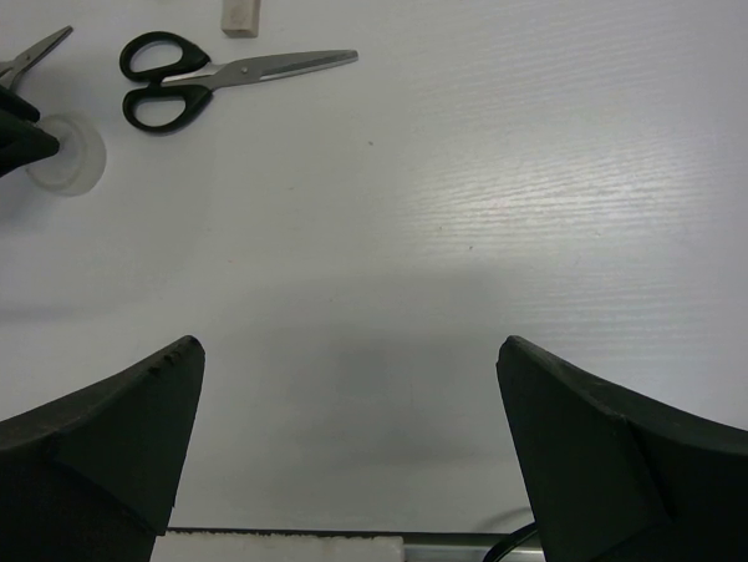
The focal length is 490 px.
sideways move to the beige eraser at x=234, y=24: Left by 0.07 m
the beige eraser at x=234, y=24 distance from lens: 0.30 m
